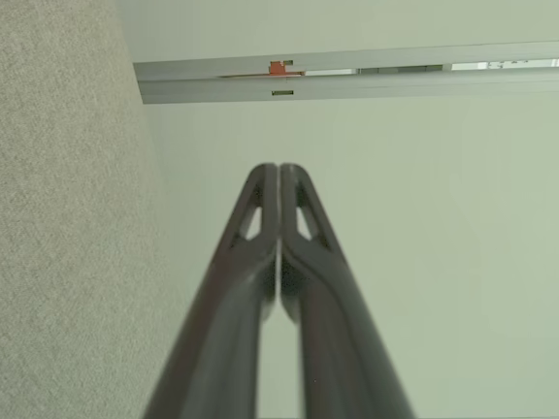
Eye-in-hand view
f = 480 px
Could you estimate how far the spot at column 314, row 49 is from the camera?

70.1 centimeters

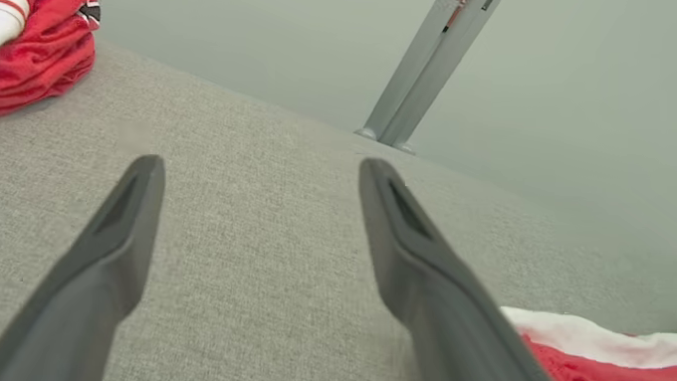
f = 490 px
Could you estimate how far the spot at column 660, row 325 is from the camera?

40.1 centimeters

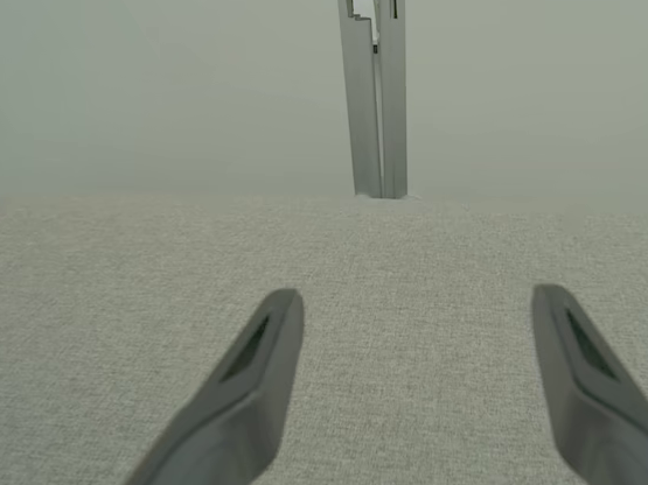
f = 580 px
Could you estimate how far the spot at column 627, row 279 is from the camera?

33.0 centimeters

